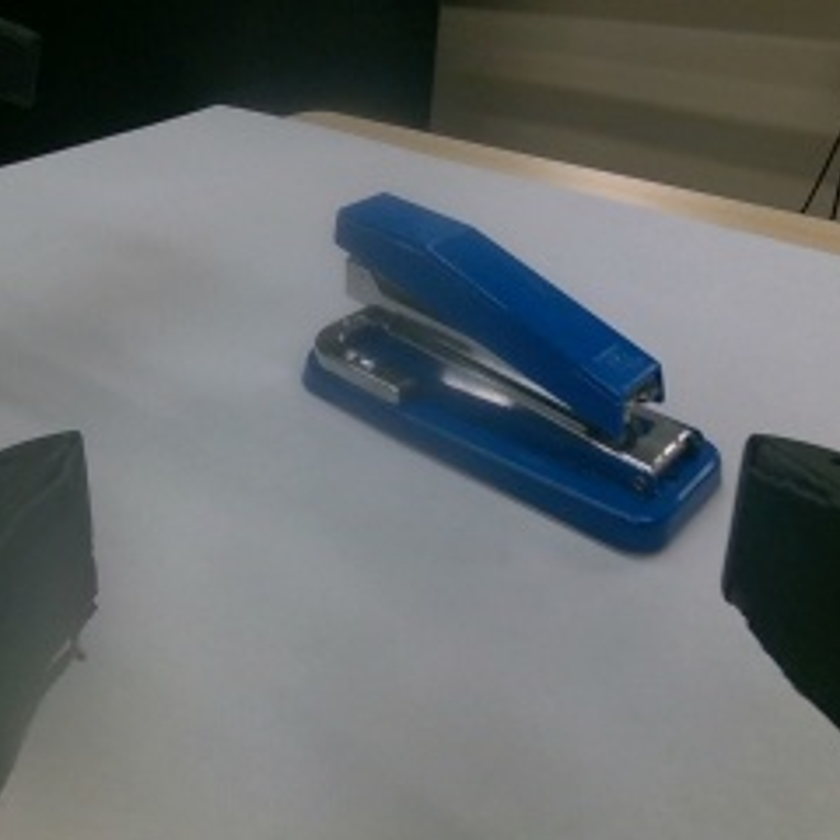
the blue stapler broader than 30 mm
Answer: yes
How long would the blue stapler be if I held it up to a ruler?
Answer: around 127 mm
